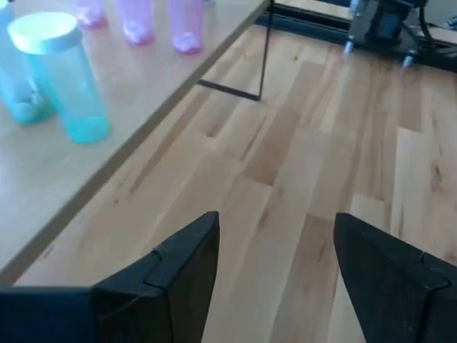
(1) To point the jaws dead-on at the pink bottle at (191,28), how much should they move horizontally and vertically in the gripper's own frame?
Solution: Left: 5.7cm / up: 7.9cm
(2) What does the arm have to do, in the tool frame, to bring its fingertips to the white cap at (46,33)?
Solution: Left: 9.7cm / up: 6.7cm / forward: 4.3cm
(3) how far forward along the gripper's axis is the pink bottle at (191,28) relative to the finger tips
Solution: 15.4cm
